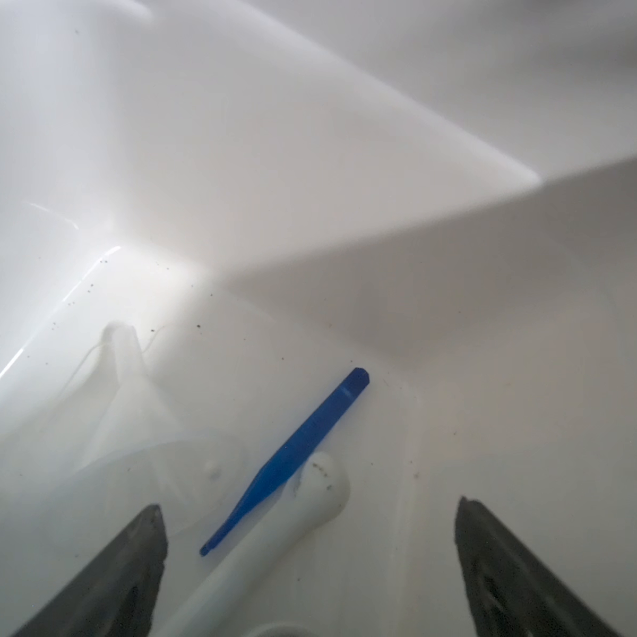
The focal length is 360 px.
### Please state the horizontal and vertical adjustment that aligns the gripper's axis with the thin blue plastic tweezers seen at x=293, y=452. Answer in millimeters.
left by 7 millimeters, down by 37 millimeters

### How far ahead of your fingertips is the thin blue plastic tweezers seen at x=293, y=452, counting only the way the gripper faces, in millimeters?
59 millimeters

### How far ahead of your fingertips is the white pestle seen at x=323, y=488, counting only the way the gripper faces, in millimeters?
51 millimeters

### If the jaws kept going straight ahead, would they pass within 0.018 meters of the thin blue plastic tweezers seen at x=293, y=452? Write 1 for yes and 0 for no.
0

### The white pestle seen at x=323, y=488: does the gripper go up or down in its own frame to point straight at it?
down

